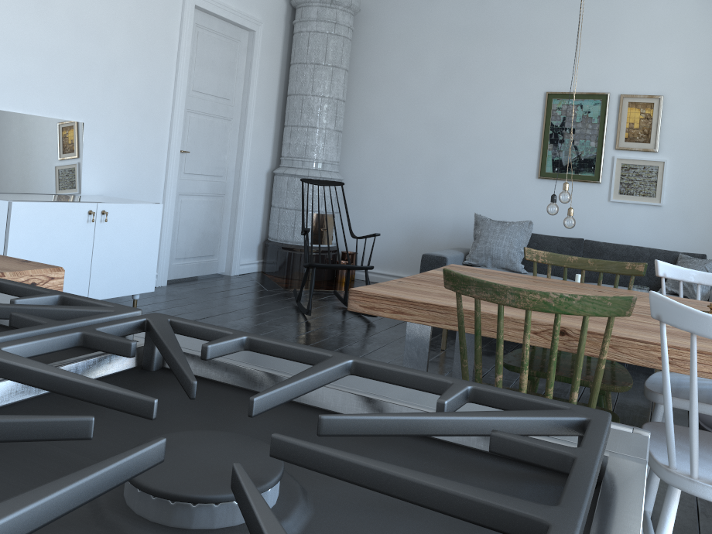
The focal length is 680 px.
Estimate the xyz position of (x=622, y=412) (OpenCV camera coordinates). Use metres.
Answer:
(1.34, 0.72, 3.56)

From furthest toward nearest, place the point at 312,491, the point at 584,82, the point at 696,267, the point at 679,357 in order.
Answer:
the point at 584,82 > the point at 696,267 > the point at 679,357 > the point at 312,491

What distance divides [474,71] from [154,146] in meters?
3.15

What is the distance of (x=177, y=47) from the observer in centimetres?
538

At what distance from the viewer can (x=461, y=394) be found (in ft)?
1.32

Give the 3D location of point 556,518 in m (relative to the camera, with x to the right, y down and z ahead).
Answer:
(0.07, 0.09, 0.26)

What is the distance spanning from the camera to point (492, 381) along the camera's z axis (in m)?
3.88

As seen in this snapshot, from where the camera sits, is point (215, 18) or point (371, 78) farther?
point (371, 78)

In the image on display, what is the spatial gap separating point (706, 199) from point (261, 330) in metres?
3.93

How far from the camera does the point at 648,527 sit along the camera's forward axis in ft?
6.12

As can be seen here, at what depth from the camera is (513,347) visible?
4746 millimetres

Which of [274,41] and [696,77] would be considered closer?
[696,77]

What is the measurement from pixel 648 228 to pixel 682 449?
4626mm

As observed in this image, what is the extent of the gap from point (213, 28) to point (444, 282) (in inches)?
190

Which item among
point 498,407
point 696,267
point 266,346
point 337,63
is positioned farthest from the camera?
point 337,63

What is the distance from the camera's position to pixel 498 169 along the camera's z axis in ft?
21.3

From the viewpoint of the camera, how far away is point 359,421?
343 millimetres

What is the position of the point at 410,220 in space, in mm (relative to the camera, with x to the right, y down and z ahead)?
(553, -476, 6903)

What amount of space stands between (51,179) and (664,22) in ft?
16.9

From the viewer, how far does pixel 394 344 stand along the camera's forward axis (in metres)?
4.49

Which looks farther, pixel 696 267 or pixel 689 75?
pixel 689 75

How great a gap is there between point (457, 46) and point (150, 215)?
3.59m

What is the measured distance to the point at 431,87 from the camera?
6698 mm
